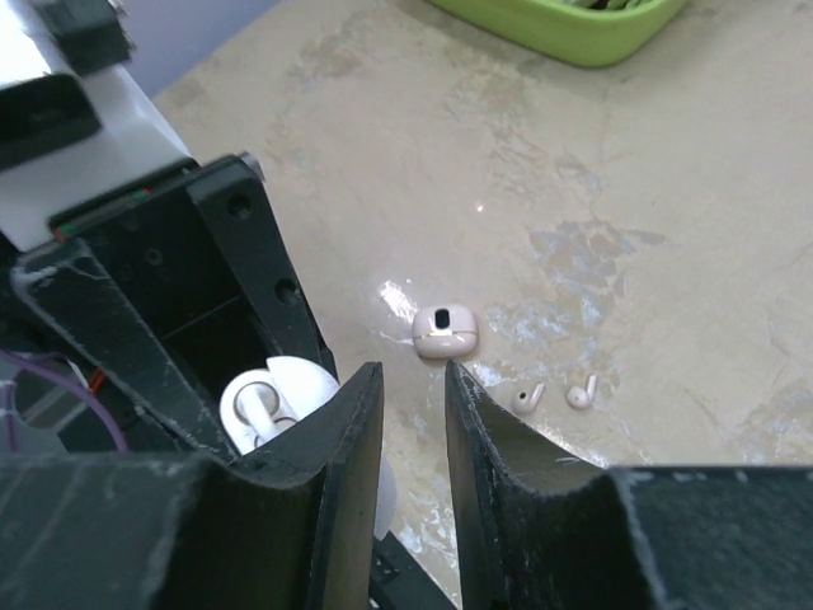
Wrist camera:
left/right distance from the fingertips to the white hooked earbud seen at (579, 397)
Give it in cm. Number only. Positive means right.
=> 12.6
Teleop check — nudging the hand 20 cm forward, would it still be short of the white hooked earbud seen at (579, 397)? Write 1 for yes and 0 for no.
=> 0
